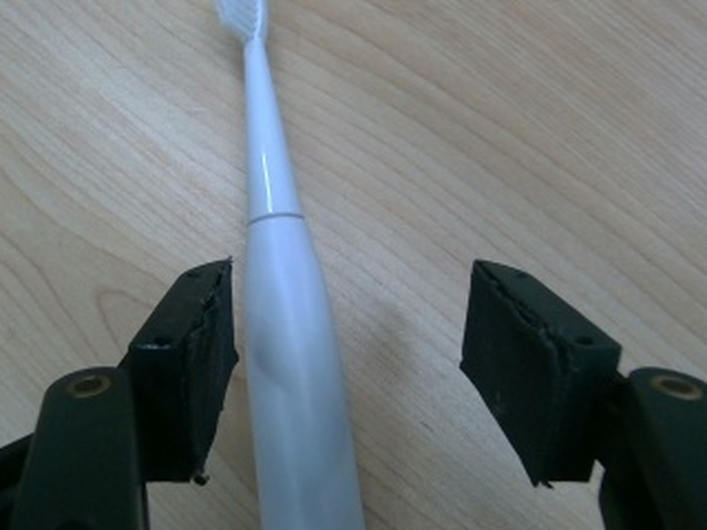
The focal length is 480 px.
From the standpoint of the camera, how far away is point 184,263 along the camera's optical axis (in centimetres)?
13.8

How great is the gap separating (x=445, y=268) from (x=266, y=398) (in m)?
0.07

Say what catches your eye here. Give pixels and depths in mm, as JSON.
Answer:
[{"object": "toothbrush", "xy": [270, 188], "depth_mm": 128}]

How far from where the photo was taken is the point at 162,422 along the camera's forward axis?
2.70 inches

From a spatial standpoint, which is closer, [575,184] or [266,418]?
[266,418]

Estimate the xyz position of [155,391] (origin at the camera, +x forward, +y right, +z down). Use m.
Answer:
(0.067, -0.029, 0.018)

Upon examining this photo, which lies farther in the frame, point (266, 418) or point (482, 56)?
point (482, 56)

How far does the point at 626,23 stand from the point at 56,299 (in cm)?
21.0

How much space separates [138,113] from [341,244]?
0.252ft

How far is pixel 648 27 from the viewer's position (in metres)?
0.18

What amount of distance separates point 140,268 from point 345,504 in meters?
0.09

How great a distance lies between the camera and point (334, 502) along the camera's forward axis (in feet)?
0.38

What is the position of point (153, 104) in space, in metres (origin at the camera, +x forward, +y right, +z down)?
(0.147, -0.064, -0.051)

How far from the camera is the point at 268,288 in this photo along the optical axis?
0.400 feet

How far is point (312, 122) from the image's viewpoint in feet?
0.50

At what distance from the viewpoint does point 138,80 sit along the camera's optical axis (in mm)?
148

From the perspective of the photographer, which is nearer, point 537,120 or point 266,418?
point 266,418

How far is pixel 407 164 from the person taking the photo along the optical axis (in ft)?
0.51
